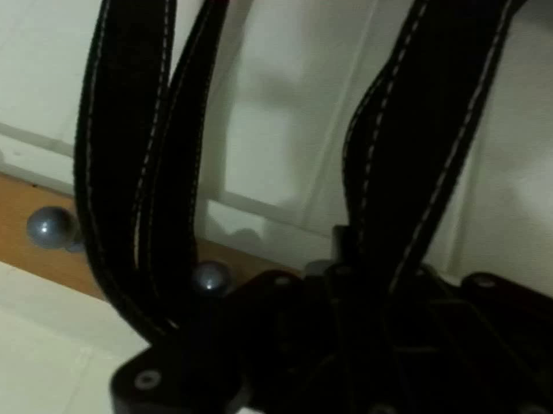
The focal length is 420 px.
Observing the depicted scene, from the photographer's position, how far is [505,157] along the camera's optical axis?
0.249m

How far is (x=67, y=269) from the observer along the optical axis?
204 millimetres

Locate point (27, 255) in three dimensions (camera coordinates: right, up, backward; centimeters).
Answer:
(-12.3, -2.4, -20.9)

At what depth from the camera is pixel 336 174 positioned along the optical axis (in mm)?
245

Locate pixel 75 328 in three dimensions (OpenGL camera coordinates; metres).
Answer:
(-0.102, -0.062, -0.214)

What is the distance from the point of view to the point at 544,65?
0.269 meters

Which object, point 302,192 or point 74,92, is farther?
point 74,92

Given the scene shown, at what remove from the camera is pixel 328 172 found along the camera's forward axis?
0.247 meters

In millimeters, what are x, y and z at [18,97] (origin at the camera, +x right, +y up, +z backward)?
(-181, 77, -296)

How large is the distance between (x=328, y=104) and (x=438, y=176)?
164 mm

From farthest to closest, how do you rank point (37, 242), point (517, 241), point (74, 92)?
1. point (74, 92)
2. point (517, 241)
3. point (37, 242)

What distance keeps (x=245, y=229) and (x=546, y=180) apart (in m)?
0.174

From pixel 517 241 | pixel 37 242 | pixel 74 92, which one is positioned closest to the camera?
pixel 37 242

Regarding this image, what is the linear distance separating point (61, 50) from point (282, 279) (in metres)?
0.285

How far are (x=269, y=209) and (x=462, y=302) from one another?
14.7cm

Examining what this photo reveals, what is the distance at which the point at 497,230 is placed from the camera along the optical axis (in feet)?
0.765

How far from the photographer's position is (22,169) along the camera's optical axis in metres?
0.245

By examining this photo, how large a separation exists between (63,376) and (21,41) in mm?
250

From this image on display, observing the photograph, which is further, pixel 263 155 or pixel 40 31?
pixel 40 31

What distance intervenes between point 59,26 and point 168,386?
330 mm

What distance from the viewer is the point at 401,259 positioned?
118mm

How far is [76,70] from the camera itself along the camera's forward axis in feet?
0.994
